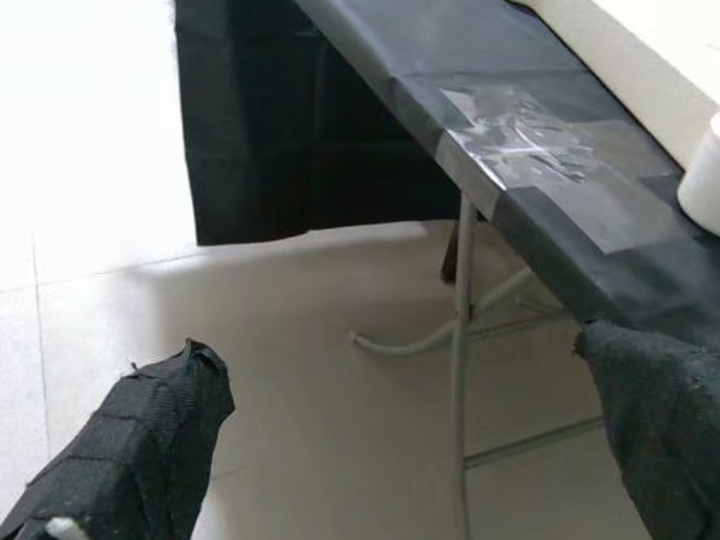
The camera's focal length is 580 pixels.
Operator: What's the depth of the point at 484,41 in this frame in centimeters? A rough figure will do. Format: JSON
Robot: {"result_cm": 37}
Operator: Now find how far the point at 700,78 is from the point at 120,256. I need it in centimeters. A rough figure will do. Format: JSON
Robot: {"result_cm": 109}
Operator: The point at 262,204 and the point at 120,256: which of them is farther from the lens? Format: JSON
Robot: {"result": "point at 120,256"}
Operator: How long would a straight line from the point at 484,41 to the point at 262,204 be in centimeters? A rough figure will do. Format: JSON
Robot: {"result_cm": 61}
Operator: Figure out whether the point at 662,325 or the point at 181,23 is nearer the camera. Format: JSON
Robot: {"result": "point at 662,325"}
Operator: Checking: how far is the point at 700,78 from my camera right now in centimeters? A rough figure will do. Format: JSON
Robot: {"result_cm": 28}
